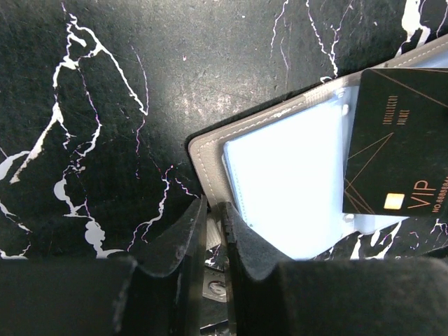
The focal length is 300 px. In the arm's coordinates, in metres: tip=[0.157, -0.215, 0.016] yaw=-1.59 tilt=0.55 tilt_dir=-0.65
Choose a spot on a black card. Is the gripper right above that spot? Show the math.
Black card: at (411, 145)
Where the gripper would land: (211, 205)
Error right in the picture ≈ 0.095 m
Error up in the picture ≈ 0.029 m
Picture right, in the arm's axes = (cos(yaw), sin(yaw)) = (cos(-1.59), sin(-1.59)) = (-0.019, -1.000)
Picture up, in the arm's axes = (-sin(yaw), cos(yaw)) = (1.000, -0.019)
Move = error right · picture right + error up · picture up = 0.095 · (-0.019, -1.000) + 0.029 · (1.000, -0.019) = (0.027, -0.096) m
Target = tip + move = (0.157, -0.215) + (0.027, -0.096) = (0.184, -0.311) m
Distance to move = √(0.027² + (-0.096)²) = 0.100 m
Lined up (within 0.02 m)? 0.100 ≥ 0.02, so no
